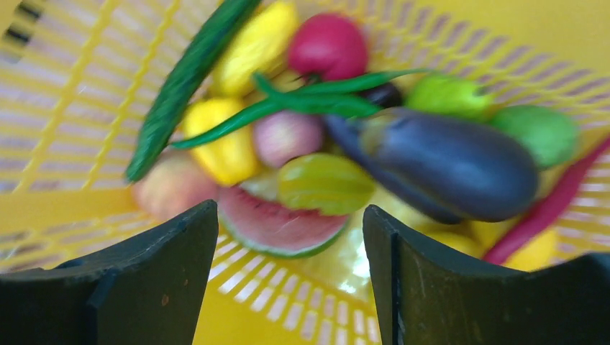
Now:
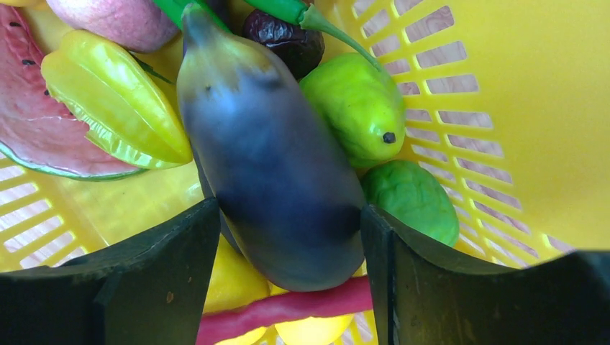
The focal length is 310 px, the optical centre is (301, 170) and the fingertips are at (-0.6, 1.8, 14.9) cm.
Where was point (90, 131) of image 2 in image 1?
[325, 210]
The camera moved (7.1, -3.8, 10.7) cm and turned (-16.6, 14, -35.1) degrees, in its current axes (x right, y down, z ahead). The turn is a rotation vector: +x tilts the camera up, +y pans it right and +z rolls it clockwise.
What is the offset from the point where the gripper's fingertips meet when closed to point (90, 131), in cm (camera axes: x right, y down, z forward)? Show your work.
In image 1: (325, 210)
Lens distortion: small
Without the rotation = (325, 210) rotated by (16.6, -14, 35.1) degrees = (252, 108)
Shift in x = 252 - 90 = 162 px
Pixels from centre = 252 - 301 = -49 px
Depth = (focal length * move right - pixels from centre * move ahead) / shift = (310 * 7.1 - (-49) * 10.7) / 162 = (2201 - (-524.3)) / 162 = 2725.3 / 162 = 16.8 cm
Right of the camera ≈ -11.6 cm
Down from the camera ≈ -2.1 cm
From the fingertips = (right, down, depth) - fingertips = (-11.6, -2.1, 16.8) - (-0.6, 1.8, 14.9) = (-11.0, -3.9, 1.9) cm
If I closed now, would that point be between the fingertips? no
